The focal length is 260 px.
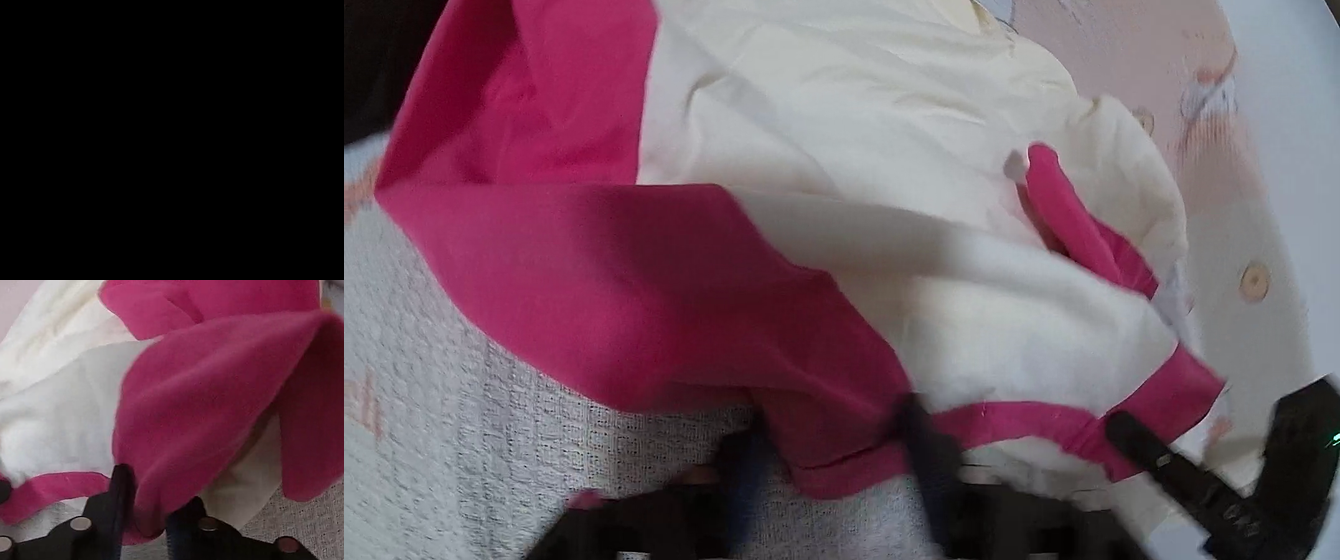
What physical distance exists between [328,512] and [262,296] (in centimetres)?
12.7

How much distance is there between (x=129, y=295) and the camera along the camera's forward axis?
7.02 inches

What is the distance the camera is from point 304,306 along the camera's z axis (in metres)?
0.13

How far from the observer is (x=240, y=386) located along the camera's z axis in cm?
7.6

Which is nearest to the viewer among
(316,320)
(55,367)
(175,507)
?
(316,320)

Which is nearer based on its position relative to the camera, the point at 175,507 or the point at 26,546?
the point at 26,546

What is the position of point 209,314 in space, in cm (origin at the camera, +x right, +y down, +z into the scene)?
(2.6, -6.9, 16.2)

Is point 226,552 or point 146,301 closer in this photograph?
point 226,552

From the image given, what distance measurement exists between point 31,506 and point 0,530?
0.207 feet

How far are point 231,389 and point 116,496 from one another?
5.6 centimetres

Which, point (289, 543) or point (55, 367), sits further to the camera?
point (55, 367)

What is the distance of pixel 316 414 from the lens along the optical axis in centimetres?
8.3

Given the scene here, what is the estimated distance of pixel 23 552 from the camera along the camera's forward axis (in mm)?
62

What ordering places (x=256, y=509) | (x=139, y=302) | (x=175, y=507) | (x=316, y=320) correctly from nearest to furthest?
(x=316, y=320) < (x=175, y=507) < (x=256, y=509) < (x=139, y=302)

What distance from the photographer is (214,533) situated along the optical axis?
7.6 cm

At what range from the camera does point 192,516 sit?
0.284ft

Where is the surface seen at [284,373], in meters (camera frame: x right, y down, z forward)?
(0.034, -0.013, 0.072)

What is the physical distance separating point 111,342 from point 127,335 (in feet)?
0.05

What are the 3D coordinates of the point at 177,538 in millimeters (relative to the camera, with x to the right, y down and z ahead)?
(2, 37, 76)

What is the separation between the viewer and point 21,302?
1.217 ft

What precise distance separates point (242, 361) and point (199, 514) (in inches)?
2.07

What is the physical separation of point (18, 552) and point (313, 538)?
12.8cm

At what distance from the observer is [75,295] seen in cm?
26.3
